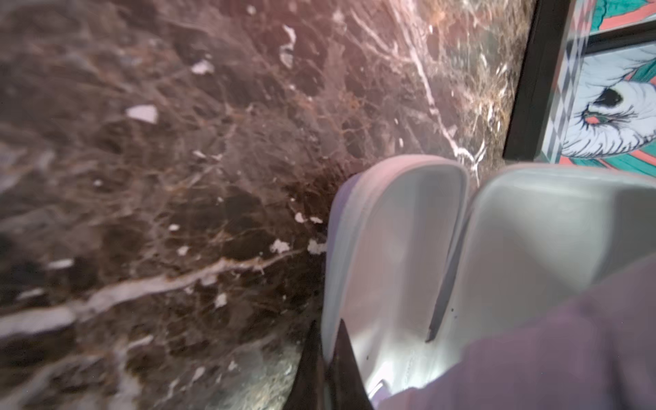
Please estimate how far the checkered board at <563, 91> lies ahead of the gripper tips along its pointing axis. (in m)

0.226

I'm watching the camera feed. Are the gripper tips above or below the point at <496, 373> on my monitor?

above

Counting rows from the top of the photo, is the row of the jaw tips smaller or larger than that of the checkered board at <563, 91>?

larger

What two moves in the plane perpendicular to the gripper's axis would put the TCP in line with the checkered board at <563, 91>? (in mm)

right 279, up 72

